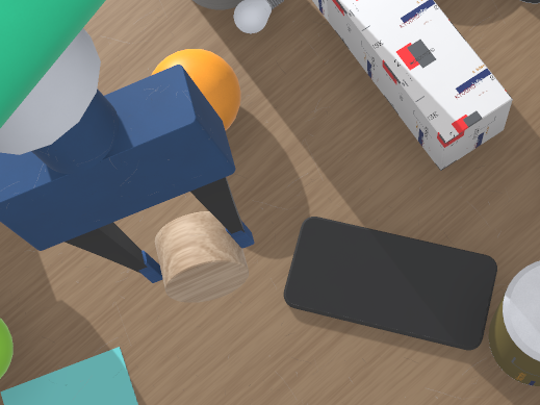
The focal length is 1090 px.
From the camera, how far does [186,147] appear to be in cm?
57.9

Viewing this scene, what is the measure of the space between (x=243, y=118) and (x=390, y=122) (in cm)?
12.3

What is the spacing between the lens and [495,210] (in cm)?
87.5

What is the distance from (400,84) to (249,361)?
0.812 ft

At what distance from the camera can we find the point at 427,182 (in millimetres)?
887

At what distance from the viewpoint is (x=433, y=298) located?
85.0 cm

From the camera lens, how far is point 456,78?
0.840 meters

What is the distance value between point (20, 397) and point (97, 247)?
25.1cm

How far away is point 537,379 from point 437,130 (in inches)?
7.83

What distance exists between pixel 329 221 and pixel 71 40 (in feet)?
1.391

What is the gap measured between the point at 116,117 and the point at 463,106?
0.349 metres

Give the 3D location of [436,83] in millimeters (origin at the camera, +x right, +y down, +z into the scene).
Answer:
(129, -92, 840)

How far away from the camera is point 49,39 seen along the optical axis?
1.516 ft

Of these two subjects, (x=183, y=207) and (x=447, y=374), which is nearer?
(x=447, y=374)

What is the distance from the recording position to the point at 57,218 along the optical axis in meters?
0.607

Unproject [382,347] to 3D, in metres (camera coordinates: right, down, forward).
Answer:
(0.088, 0.113, 0.851)

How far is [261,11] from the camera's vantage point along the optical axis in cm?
92.1

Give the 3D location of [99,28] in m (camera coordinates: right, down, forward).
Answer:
(-0.151, -0.154, 0.959)

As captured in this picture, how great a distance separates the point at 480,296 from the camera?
2.779 ft
